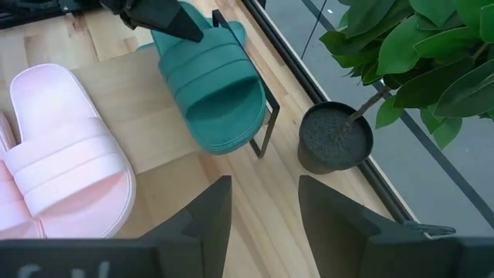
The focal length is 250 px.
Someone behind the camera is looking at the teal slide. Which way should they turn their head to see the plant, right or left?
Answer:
right
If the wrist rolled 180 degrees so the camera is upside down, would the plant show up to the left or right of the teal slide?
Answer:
left
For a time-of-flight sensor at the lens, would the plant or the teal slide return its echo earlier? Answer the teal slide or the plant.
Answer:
the plant
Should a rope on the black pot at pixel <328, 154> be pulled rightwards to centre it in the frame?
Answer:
no
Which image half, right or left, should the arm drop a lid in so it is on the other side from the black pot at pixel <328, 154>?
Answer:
left
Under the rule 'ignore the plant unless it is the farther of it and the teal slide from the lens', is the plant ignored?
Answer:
yes
